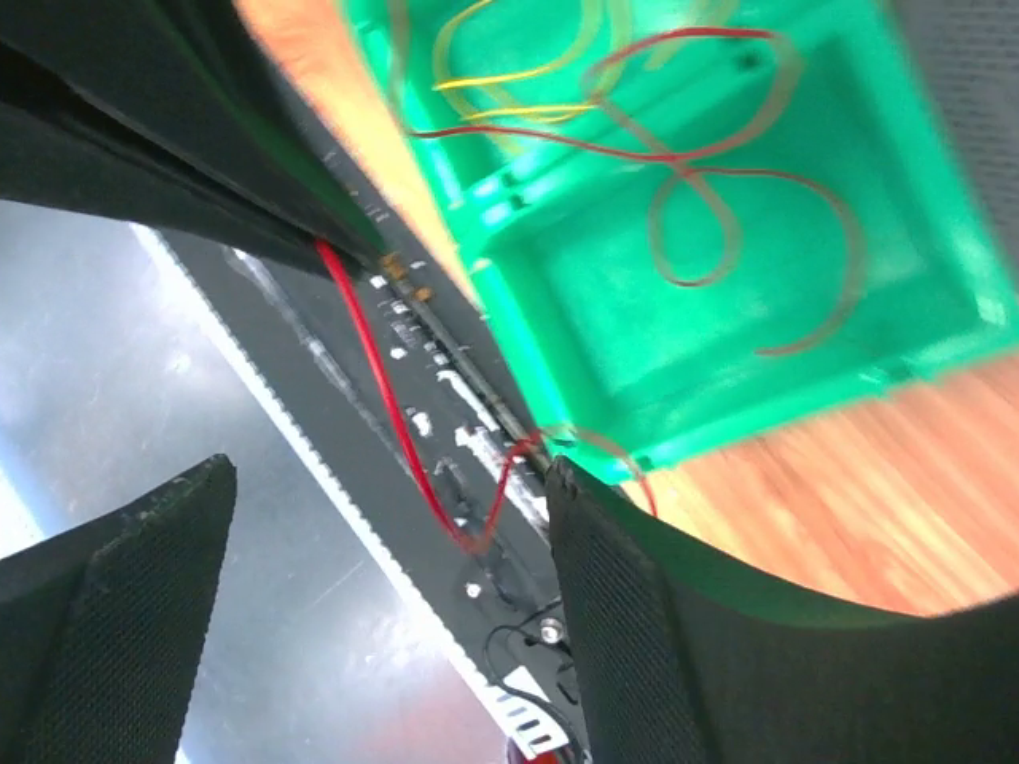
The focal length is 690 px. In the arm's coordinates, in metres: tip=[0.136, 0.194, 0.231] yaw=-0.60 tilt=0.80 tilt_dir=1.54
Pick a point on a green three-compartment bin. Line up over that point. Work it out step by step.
Green three-compartment bin: pixel (851, 298)
Where the gripper would land: (622, 336)
Gap right in the picture ≈ 0.093 m
Gap up in the picture ≈ 0.023 m
Picture right, in the arm's axes = (cos(yaw), sin(yaw)) = (cos(-0.60), sin(-0.60)) = (0.825, -0.565)
Picture up, in the arm's axes = (-sin(yaw), cos(yaw)) = (0.565, 0.825)
Move = gap right × picture right + gap up × picture up = 0.093 × (0.825, -0.565) + 0.023 × (0.565, 0.825) = (0.090, -0.034) m
Goal = tip + move = (0.136, 0.194) + (0.090, -0.034) = (0.226, 0.160) m
Length of the move = √(0.090² + (-0.034)²) = 0.096 m
Lined up already (within 0.02 m)? 0.096 ≥ 0.02, so no
